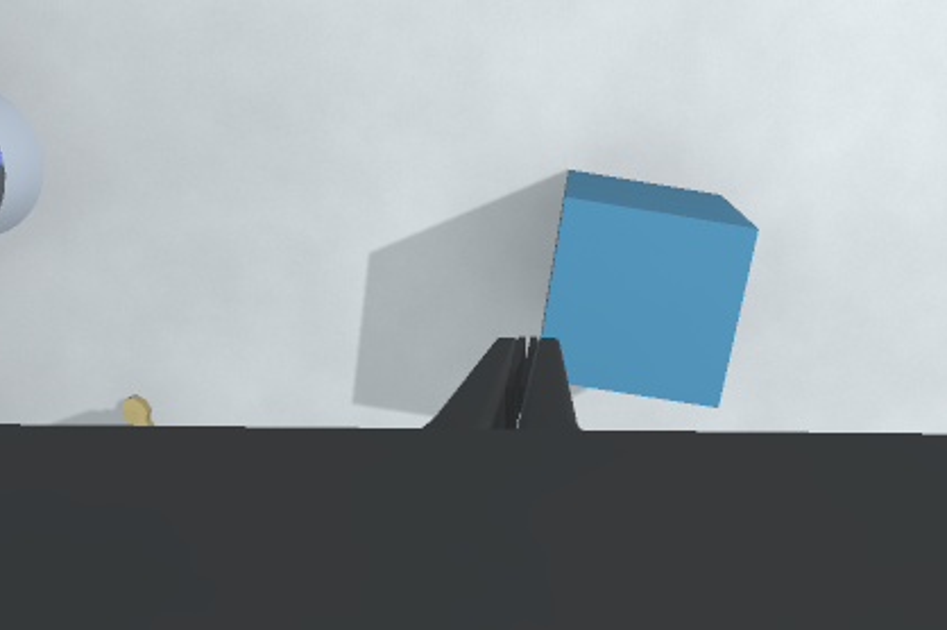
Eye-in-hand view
1. To aim the TCP right at the spot at x=182, y=141, is that up or down in the image?
up
2. find the forward offset of the block at x=646, y=286 from the fingertips along the gripper's pointing direction
Answer in centimetres. No need to be exact. Write numbers in words.
five centimetres
3. In this wrist-cam shot, is the block at x=646, y=286 right of the fingers? Answer yes or no.
yes
4. How far would my fingertips travel in a straight line to get to the spot at x=791, y=268? Answer in centimetres. No need to be exact. Write numbers in words.
twelve centimetres
5. Tell me if the spot at x=182, y=141 is further right than the fingers. Answer yes or no.
no
